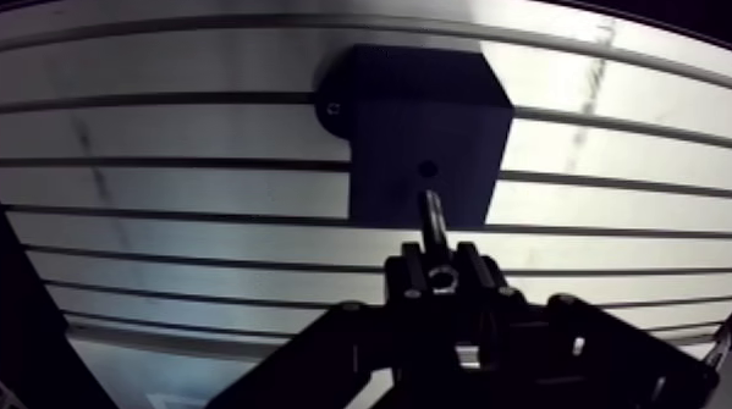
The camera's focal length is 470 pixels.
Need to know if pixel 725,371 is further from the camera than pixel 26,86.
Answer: yes
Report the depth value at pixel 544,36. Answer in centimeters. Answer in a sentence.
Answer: I'd say 25.6 centimeters.
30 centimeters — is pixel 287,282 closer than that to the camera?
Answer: no
